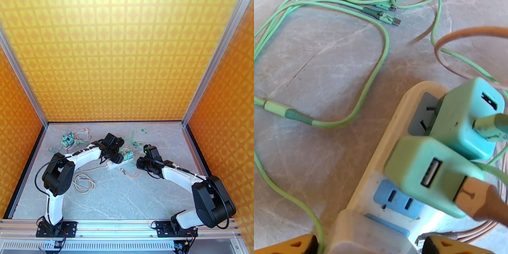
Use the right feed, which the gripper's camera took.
Compared with the jaws, is the pale green charger at column 426, row 177 on the left or the right? Reply in plain English. -> Right, that's it.
Give the two-axis move, ignoring depth, that centers the gripper on the teal USB charger at column 463, row 118. Reply in plain English. -> Move 41 mm right and 59 mm up to align with the teal USB charger at column 463, row 118.
Relative to where the hand is now, is the white socket strip at column 391, row 125 left or right? Reply in plain English. -> The answer is right.
Where is the white socket strip at column 391, row 125 vertically relative to where my hand is pointing, in the wrist camera image? Reply in plain English. -> You need 37 mm up.
Looking down the gripper's axis, how far ahead of the tips is the white socket strip at column 391, row 125? Reply in plain English. -> Estimated 65 mm.
How far in front of the end effector tip, along its axis, is the pale green charger at column 426, row 177? Reply in plain English. -> Estimated 8 mm.
Up or down, in the image from the gripper's camera, to point the fingers at the pale green charger at column 426, row 177? Reply in plain English. -> The answer is up.
Along the approach vector, what's the offset from the TCP to the teal USB charger at column 463, row 118? Reply in plain English. -> The teal USB charger at column 463, row 118: 20 mm.
